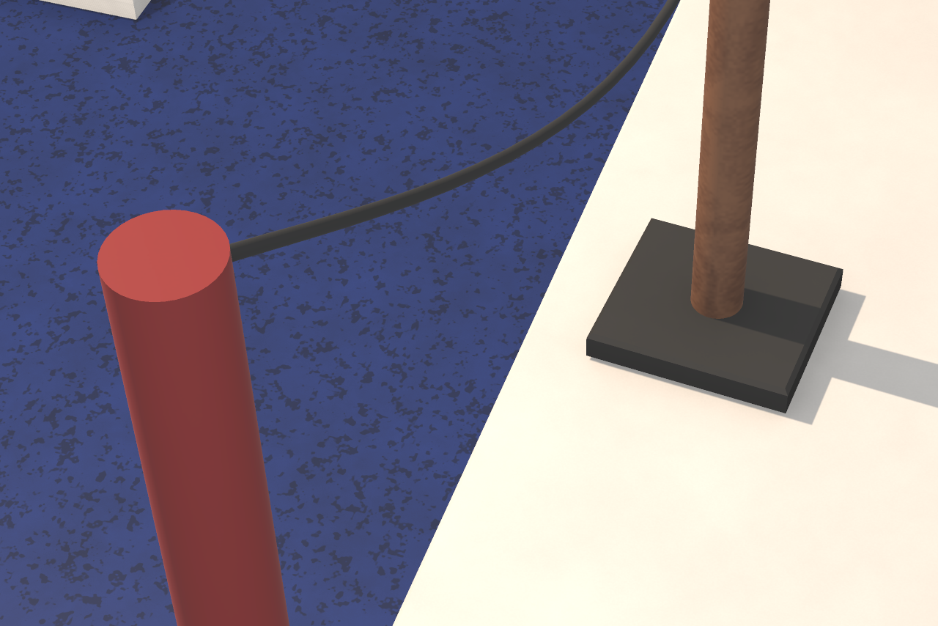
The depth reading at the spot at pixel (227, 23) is 2.164 m.
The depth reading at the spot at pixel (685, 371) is 0.889 m.
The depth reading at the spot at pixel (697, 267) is 0.890 m.
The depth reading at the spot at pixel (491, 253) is 1.910 m.
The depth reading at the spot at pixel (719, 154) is 0.837 m.
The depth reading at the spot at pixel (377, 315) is 1.859 m.
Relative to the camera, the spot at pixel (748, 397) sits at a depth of 0.884 m.
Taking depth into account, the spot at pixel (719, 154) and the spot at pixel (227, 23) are 1.393 m apart.
